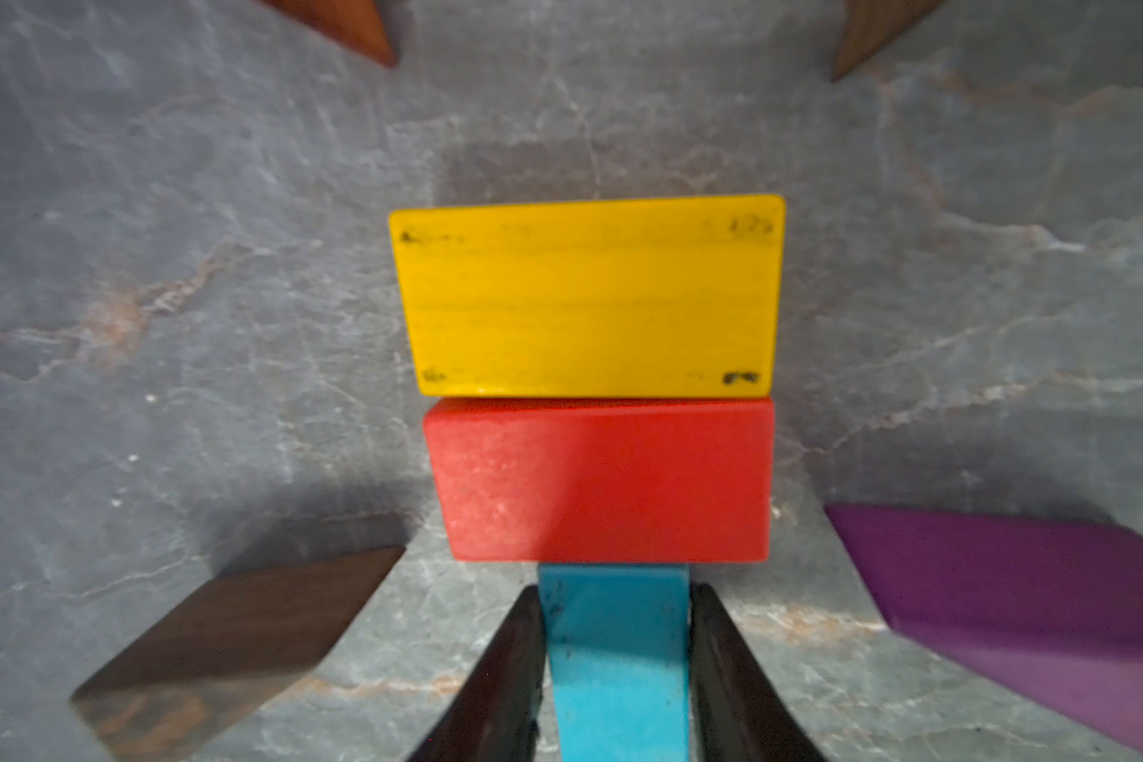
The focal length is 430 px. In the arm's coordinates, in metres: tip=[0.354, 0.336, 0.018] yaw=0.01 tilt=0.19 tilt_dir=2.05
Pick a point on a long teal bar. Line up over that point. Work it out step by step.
Long teal bar: at (616, 652)
Spot straight below the gripper: (613, 616)
Error right in the image ≈ 0.001 m
Error up in the image ≈ 0.001 m
Image right, in the arm's axes = (cos(yaw), sin(yaw)) = (cos(0.01), sin(0.01)) = (1.000, 0.010)
Image up, in the arm's axes = (-sin(yaw), cos(yaw)) = (-0.010, 1.000)
Move = error right · image right + error up · image up = 0.001 · (1.000, 0.010) + 0.001 · (-0.010, 1.000) = (0.001, 0.001) m
New position = tip + move = (0.354, 0.336) + (0.001, 0.001) = (0.355, 0.337) m
Length of the move = √(0.001² + 0.001²) = 0.001 m
Lined up before moving (within 0.02 m)? 0.001 < 0.02, so yes
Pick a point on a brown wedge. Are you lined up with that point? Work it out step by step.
Brown wedge: at (231, 634)
Spot straight below the gripper: (613, 616)
Error right in the image ≈ -0.080 m
Error up in the image ≈ 0.001 m
Image right, in the arm's axes = (cos(yaw), sin(yaw)) = (cos(0.01), sin(0.01)) = (1.000, 0.010)
Image up, in the arm's axes = (-sin(yaw), cos(yaw)) = (-0.010, 1.000)
Move = error right · image right + error up · image up = -0.080 · (1.000, 0.010) + 0.001 · (-0.010, 1.000) = (-0.080, 0.000) m
New position = tip + move = (0.354, 0.336) + (-0.080, 0.000) = (0.274, 0.336) m
Length of the move = √((-0.080)² + 0.000²) = 0.080 m
Lined up (within 0.02 m)? 0.080 ≥ 0.02, so no
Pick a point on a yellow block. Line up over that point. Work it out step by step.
Yellow block: at (587, 296)
Spot straight below the gripper: (613, 616)
Error right in the image ≈ -0.004 m
Error up in the image ≈ 0.067 m
Image right, in the arm's axes = (cos(yaw), sin(yaw)) = (cos(0.01), sin(0.01)) = (1.000, 0.010)
Image up, in the arm's axes = (-sin(yaw), cos(yaw)) = (-0.010, 1.000)
Move = error right · image right + error up · image up = -0.004 · (1.000, 0.010) + 0.067 · (-0.010, 1.000) = (-0.005, 0.067) m
New position = tip + move = (0.354, 0.336) + (-0.005, 0.067) = (0.349, 0.403) m
Length of the move = √((-0.005)² + 0.067²) = 0.067 m
Lined up before moving (within 0.02 m)? 0.067 ≥ 0.02, so no
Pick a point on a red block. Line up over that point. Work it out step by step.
Red block: at (601, 482)
Spot straight below the gripper: (613, 616)
Error right in the image ≈ -0.002 m
Error up in the image ≈ 0.037 m
Image right, in the arm's axes = (cos(yaw), sin(yaw)) = (cos(0.01), sin(0.01)) = (1.000, 0.010)
Image up, in the arm's axes = (-sin(yaw), cos(yaw)) = (-0.010, 1.000)
Move = error right · image right + error up · image up = -0.002 · (1.000, 0.010) + 0.037 · (-0.010, 1.000) = (-0.002, 0.037) m
New position = tip + move = (0.354, 0.336) + (-0.002, 0.037) = (0.352, 0.373) m
Length of the move = √((-0.002)² + 0.037²) = 0.037 m
Lined up before moving (within 0.02 m)? 0.037 ≥ 0.02, so no
